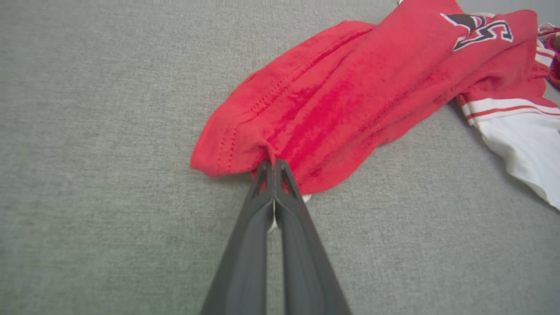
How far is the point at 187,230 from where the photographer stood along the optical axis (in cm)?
10.6

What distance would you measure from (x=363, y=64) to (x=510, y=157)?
0.144 metres

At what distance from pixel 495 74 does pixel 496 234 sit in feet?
0.432

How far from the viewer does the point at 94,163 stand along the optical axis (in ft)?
0.359

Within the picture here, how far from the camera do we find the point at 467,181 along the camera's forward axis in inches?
6.02

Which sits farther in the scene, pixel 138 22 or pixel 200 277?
pixel 138 22

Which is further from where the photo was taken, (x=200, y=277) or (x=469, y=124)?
(x=469, y=124)

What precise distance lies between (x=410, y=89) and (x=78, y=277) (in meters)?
0.214

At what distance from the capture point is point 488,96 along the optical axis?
173 mm

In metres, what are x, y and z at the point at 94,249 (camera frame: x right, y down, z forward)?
(-0.086, 0.046, 0.095)

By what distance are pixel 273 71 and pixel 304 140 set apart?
0.173 ft

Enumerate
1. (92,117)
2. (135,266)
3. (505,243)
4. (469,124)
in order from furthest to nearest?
(469,124) → (505,243) → (92,117) → (135,266)

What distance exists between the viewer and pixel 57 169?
0.345ft

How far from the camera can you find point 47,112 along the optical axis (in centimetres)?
11.6

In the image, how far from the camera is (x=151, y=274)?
0.316 ft

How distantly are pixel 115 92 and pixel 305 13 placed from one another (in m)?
0.183

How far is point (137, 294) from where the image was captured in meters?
0.092

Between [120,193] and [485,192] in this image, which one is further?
[485,192]

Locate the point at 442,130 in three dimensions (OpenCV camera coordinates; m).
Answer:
(0.134, -0.017, 0.169)

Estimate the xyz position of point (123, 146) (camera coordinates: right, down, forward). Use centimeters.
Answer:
(-8.6, -0.2, 11.6)

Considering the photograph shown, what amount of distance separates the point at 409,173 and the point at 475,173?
0.204ft

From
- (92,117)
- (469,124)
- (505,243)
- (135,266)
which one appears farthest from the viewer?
(469,124)

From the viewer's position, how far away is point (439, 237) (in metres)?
0.131
